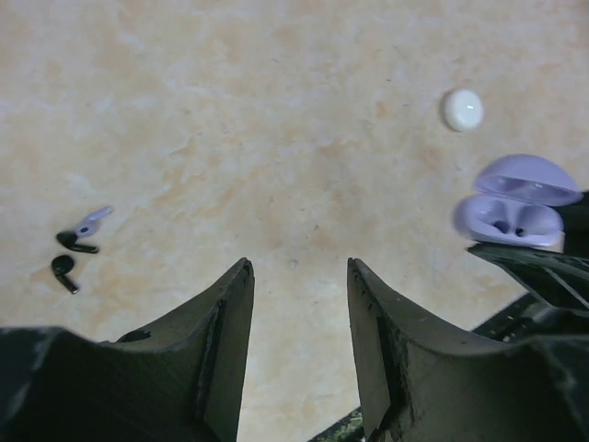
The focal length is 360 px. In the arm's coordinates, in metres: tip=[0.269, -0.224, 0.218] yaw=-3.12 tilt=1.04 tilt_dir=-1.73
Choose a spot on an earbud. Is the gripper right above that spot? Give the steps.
Earbud: pixel (62, 264)
Going straight down, the gripper lands at: (239, 270)
Gap right in the picture ≈ -0.145 m
Gap up in the picture ≈ 0.003 m
Picture right, in the arm's axes = (cos(yaw), sin(yaw)) = (cos(-3.12), sin(-3.12)) = (-1.000, -0.022)
Picture up, in the arm's axes = (-sin(yaw), cos(yaw)) = (0.022, -1.000)
Move = gap right × picture right + gap up × picture up = -0.145 × (-1.000, -0.022) + 0.003 × (0.022, -1.000) = (0.145, 0.000) m
New position = tip + move = (0.269, -0.224) + (0.145, 0.000) = (0.414, -0.224) m
Length of the move = √(0.145² + 0.000²) = 0.145 m
Lined up (within 0.02 m)? 0.145 ≥ 0.02, so no
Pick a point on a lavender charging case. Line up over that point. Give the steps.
Lavender charging case: pixel (510, 212)
Going straight down, the gripper lands at: (239, 270)
Gap right in the picture ≈ 0.102 m
Gap up in the picture ≈ 0.026 m
Picture right, in the arm's axes = (cos(yaw), sin(yaw)) = (cos(-3.12), sin(-3.12)) = (-1.000, -0.022)
Picture up, in the arm's axes = (-sin(yaw), cos(yaw)) = (0.022, -1.000)
Move = gap right × picture right + gap up × picture up = 0.102 × (-1.000, -0.022) + 0.026 × (0.022, -1.000) = (-0.101, -0.028) m
New position = tip + move = (0.269, -0.224) + (-0.101, -0.028) = (0.168, -0.252) m
Length of the move = √((-0.101)² + (-0.028)²) = 0.105 m
Lined up before moving (within 0.02 m)? 0.105 ≥ 0.02, so no
